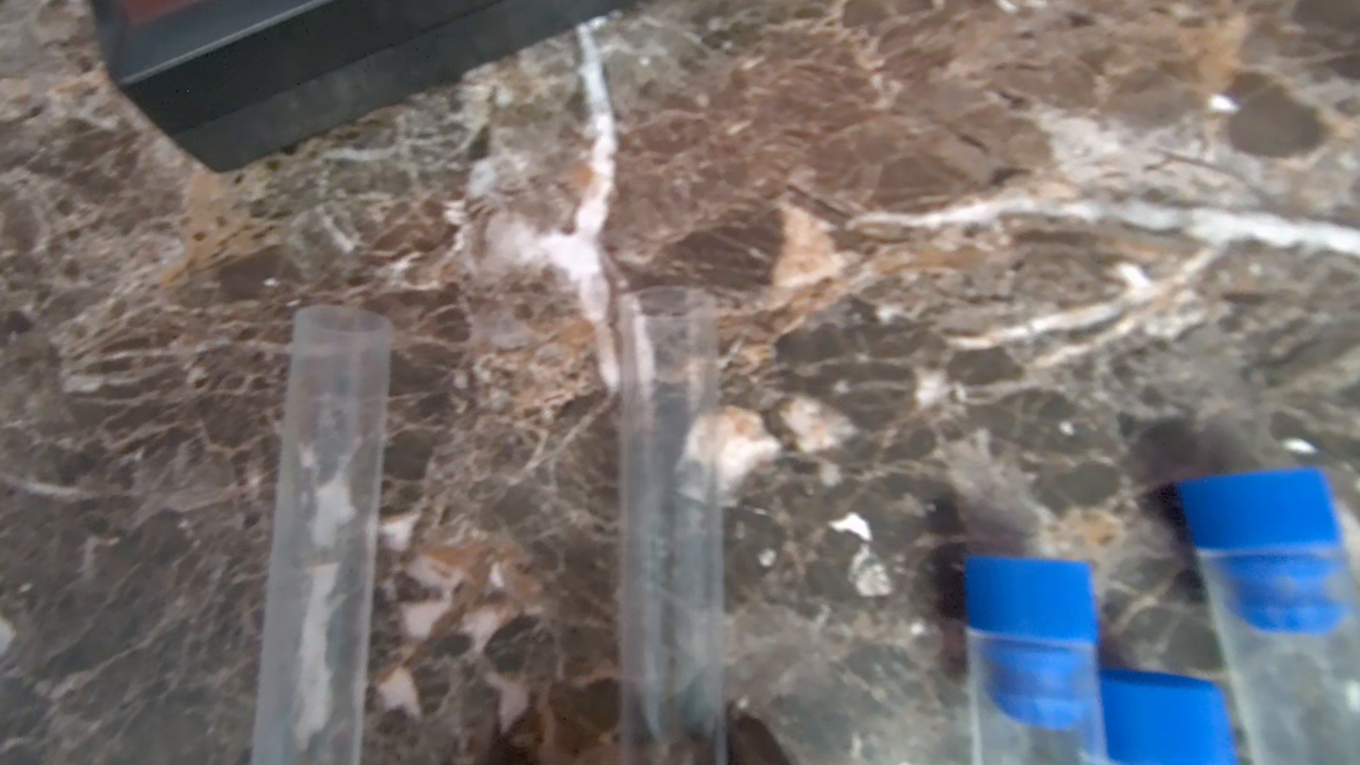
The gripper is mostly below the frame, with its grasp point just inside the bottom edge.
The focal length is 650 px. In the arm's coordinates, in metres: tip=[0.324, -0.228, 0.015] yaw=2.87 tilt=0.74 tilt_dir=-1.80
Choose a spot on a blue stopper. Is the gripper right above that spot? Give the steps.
Blue stopper: at (1170, 745)
Where the gripper would land: (602, 741)
Error right in the image: about 0.074 m
Error up in the image: about 0.002 m
Image right, in the arm's axes = (cos(yaw), sin(yaw)) = (cos(2.87), sin(2.87)) = (-0.963, 0.268)
Image up, in the arm's axes = (-sin(yaw), cos(yaw)) = (-0.268, -0.963)
Move = error right * image right + error up * image up = 0.074 * (-0.963, 0.268) + 0.002 * (-0.268, -0.963) = (-0.072, 0.018) m
New position = tip + move = (0.324, -0.228) + (-0.072, 0.018) = (0.252, -0.210) m
Distance to move = sqrt((-0.072)^2 + 0.018^2) = 0.074 m
Lined up (within 0.02 m)? 0.074 >= 0.02, so no
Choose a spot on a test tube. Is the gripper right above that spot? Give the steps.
Test tube: at (319, 588)
Where the gripper would land: (602, 741)
Error right in the image: about -0.045 m
Error up in the image: about 0.021 m
Image right, in the arm's axes = (cos(yaw), sin(yaw)) = (cos(2.87), sin(2.87)) = (-0.963, 0.268)
Image up, in the arm's axes = (-sin(yaw), cos(yaw)) = (-0.268, -0.963)
Move = error right * image right + error up * image up = -0.045 * (-0.963, 0.268) + 0.021 * (-0.268, -0.963) = (0.038, -0.032) m
New position = tip + move = (0.324, -0.228) + (0.038, -0.032) = (0.362, -0.260) m
Distance to move = sqrt(0.038^2 + (-0.032)^2) = 0.050 m
Lined up (within 0.02 m)? 0.050 >= 0.02, so no
